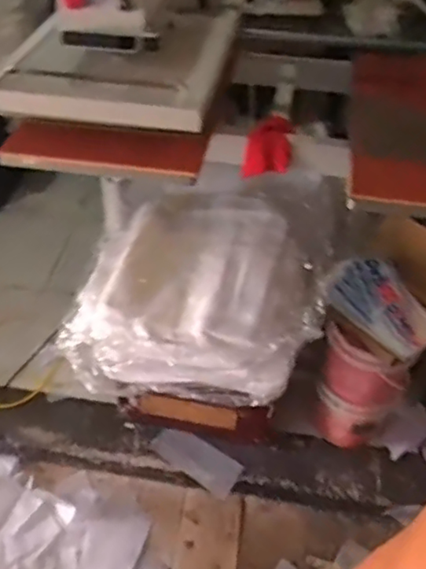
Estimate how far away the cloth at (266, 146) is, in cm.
135.6
